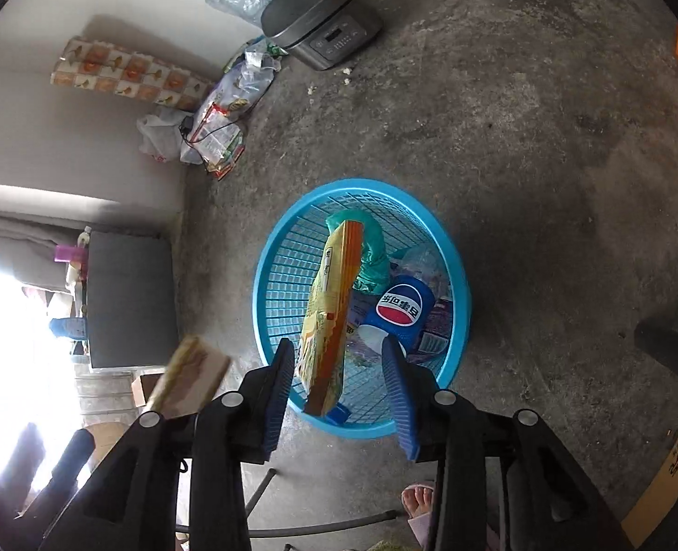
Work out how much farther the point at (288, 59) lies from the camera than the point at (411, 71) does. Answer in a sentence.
Taking the point at (411, 71) as the reference, the point at (288, 59) is farther away by 25.9 centimeters.
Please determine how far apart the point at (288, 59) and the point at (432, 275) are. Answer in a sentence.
A string stretched from the point at (288, 59) to the point at (432, 275) would measure 83.7 centimeters.
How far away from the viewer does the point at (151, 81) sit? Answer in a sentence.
The distance from the camera to the point at (151, 81) is 75.4 centimeters.
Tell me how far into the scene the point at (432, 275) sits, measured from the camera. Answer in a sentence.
From the lens, the point at (432, 275) is about 31.4 centimeters away.
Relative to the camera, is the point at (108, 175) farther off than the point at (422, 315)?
Yes
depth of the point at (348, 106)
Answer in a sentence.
The depth of the point at (348, 106) is 54.8 centimeters.
